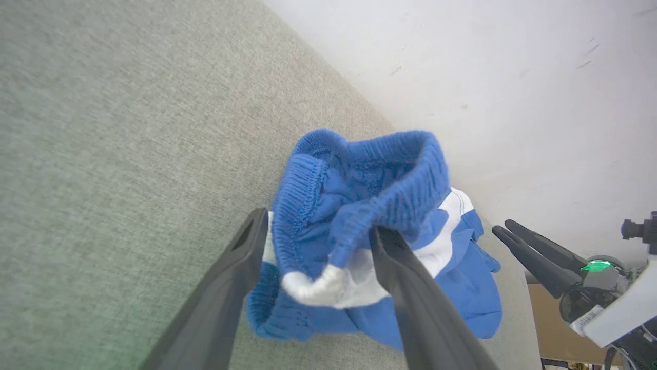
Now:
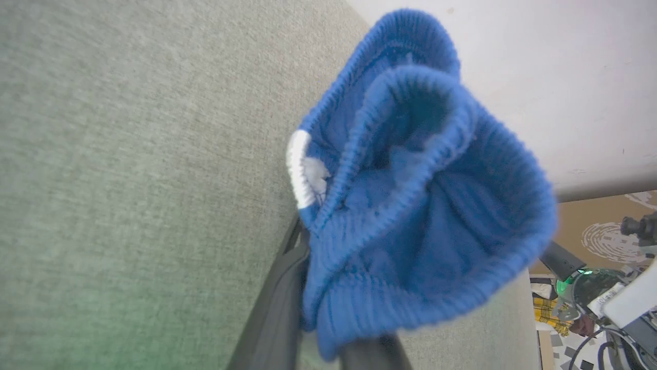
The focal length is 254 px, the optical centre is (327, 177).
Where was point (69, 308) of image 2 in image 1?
out of view
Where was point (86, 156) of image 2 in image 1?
[134, 306]
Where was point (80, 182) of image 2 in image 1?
[126, 332]
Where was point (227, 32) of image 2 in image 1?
[264, 163]
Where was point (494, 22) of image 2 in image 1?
[504, 118]
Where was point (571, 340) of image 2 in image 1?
out of view
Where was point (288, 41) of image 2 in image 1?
hidden
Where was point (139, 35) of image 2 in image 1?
[191, 180]
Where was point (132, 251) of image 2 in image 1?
out of view
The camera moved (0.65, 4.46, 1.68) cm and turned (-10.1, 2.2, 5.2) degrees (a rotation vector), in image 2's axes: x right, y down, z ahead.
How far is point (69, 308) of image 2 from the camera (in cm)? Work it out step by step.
Match in image 1: out of view, so can't triangulate
Estimated depth ≈ 6.8 cm
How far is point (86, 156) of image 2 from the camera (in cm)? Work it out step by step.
Match in image 1: (134, 306)
Lens distortion: too large to triangulate
Estimated depth ≈ 7.9 cm
